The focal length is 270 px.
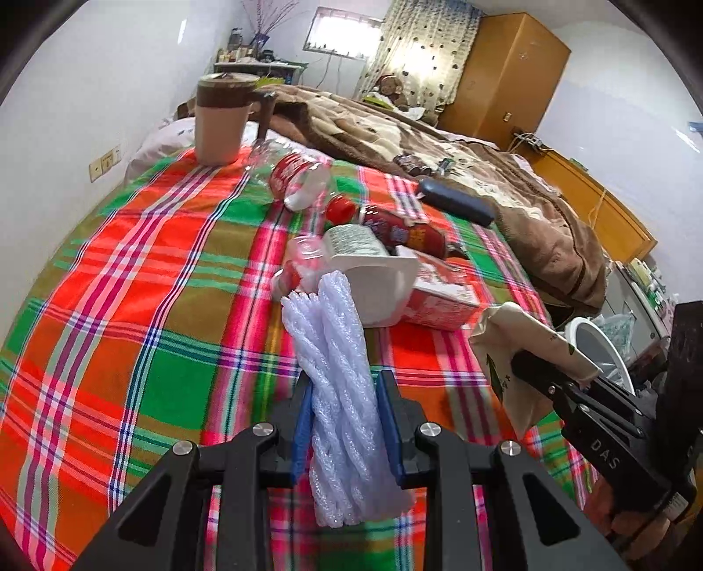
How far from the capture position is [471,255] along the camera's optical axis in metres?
0.318

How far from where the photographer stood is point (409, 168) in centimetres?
68.4

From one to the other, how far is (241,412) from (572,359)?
0.195 meters

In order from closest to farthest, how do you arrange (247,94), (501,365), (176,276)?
(501,365)
(176,276)
(247,94)

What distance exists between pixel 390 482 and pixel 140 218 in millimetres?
299

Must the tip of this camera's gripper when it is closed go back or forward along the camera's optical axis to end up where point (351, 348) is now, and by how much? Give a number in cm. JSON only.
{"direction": "back", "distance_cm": 2.1}

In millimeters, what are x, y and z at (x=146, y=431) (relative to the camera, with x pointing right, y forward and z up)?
(-111, 106, -67)

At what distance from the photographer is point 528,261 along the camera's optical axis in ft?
2.313

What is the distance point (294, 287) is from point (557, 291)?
1017 mm

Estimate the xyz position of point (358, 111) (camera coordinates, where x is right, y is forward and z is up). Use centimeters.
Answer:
(5.0, 111.4, 100.6)

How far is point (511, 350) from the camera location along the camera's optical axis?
0.149 m

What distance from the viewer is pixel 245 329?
0.553 ft

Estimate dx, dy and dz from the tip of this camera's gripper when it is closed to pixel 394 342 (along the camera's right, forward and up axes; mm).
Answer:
(33, 64, 10)

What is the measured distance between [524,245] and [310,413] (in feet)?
2.687

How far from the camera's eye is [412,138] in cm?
103.6

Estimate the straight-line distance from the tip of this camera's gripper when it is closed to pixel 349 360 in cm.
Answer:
2.6

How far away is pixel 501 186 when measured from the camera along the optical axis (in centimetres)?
103.3

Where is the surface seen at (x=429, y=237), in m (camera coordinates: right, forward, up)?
(0.070, 0.223, 0.062)

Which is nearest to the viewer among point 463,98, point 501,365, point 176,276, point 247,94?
point 501,365

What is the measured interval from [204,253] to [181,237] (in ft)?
0.110

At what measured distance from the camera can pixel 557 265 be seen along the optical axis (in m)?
0.726

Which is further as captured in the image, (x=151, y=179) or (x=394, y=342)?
(x=151, y=179)

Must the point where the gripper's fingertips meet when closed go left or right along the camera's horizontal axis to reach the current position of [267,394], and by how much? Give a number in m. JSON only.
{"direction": "left", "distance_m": 0.047}

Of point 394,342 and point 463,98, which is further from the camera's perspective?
point 463,98

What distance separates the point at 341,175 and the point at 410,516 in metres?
0.401

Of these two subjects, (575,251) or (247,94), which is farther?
(575,251)

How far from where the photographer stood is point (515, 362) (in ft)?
0.486
